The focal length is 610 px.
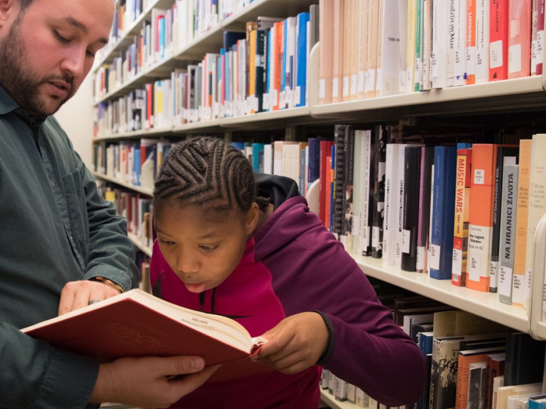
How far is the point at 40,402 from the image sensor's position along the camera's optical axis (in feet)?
2.62

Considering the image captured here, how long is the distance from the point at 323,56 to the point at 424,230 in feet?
2.15

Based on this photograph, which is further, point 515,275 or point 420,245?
point 420,245

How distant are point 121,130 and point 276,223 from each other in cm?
448

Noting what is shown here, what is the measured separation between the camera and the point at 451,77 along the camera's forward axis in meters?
1.28

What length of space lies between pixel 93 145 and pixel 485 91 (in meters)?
6.44

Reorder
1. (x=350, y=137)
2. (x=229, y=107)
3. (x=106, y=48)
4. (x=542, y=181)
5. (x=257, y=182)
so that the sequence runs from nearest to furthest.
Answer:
(x=542, y=181) → (x=257, y=182) → (x=350, y=137) → (x=229, y=107) → (x=106, y=48)

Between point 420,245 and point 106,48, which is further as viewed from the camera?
point 106,48

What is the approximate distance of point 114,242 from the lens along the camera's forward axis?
1265mm

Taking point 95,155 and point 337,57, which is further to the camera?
point 95,155

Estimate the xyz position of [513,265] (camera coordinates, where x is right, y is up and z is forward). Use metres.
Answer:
(0.44, -0.11, 1.17)

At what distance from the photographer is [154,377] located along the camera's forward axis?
85 cm

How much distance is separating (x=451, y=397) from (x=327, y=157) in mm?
764

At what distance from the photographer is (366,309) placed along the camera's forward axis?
1.09m

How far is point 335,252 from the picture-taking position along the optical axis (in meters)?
1.14

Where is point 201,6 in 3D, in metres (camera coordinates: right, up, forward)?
(-0.37, 1.03, 3.20)

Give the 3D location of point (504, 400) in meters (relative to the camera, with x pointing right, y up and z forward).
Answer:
(0.42, -0.36, 1.16)

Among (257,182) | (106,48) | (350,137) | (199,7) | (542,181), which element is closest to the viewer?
(542,181)

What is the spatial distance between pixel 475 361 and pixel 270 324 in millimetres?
436

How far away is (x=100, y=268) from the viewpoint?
1121 millimetres

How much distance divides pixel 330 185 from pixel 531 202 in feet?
2.49

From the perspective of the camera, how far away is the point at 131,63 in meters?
5.20

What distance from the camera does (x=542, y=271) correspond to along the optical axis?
1020mm
